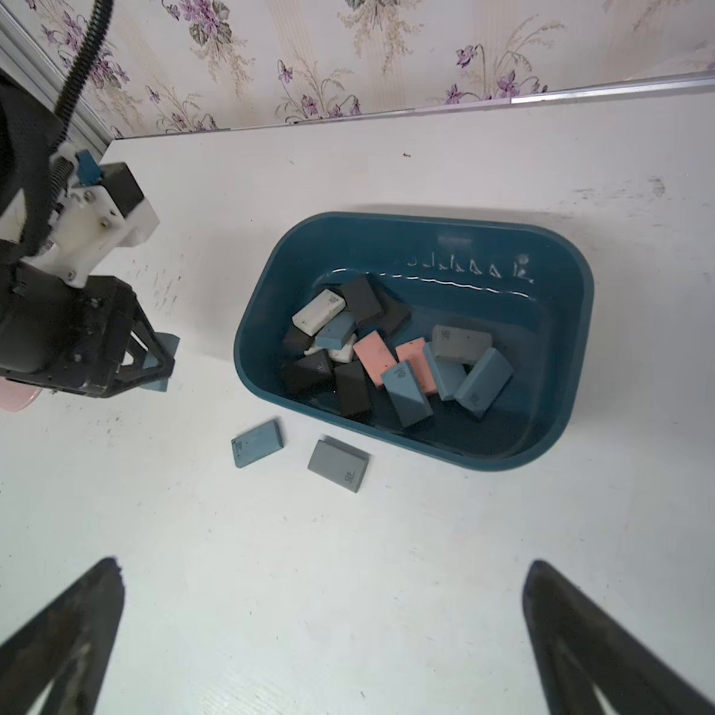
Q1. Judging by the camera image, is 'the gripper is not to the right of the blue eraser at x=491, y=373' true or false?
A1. true

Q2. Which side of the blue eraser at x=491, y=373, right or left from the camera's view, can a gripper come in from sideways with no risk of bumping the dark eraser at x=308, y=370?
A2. right

